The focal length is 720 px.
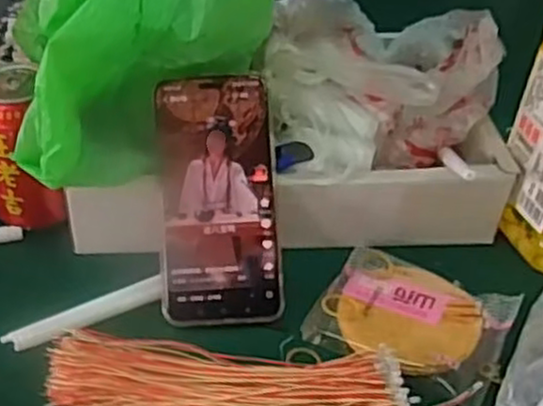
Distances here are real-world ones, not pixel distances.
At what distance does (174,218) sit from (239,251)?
0.05 meters

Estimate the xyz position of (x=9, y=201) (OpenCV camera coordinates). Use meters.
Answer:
(-0.193, -0.002, 0.511)

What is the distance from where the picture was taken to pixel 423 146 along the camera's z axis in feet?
1.82

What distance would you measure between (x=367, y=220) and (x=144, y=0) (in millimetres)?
221

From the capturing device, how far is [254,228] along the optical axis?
18.75 inches

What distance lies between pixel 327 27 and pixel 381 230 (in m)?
0.16

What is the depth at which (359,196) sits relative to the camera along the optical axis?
507mm

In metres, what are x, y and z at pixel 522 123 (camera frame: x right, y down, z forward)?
(0.162, -0.052, 0.520)

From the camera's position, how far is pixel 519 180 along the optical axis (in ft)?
1.72

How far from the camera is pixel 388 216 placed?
52.1cm

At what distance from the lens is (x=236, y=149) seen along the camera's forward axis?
1.576ft

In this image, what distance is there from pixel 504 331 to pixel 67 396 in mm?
270

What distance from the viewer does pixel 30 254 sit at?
1.688 feet

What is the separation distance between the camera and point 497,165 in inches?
20.57

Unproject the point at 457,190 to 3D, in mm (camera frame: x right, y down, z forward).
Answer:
(122, -7, 519)

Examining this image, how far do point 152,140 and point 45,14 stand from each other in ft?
0.36

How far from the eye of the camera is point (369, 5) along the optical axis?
126.3cm
